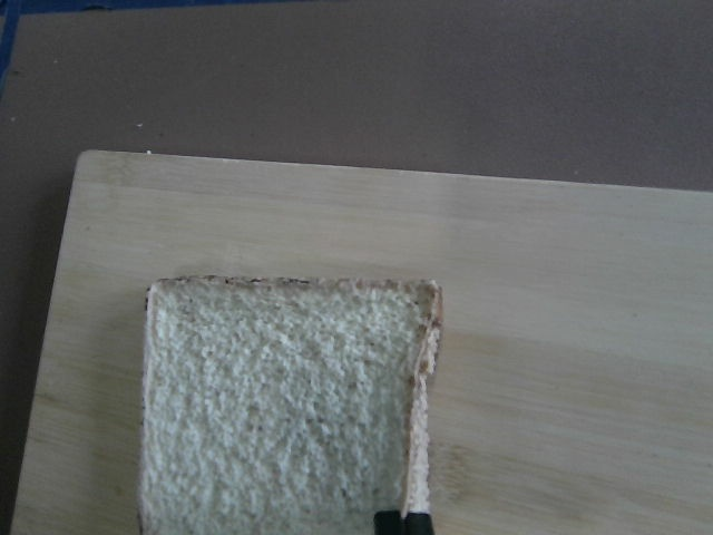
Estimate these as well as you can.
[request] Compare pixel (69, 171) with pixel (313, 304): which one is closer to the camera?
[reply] Pixel (313, 304)
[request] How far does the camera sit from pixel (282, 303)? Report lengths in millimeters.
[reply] Approx. 160 mm
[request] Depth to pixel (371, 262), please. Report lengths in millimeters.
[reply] Approx. 185 mm
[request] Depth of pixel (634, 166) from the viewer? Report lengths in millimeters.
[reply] Approx. 180 mm
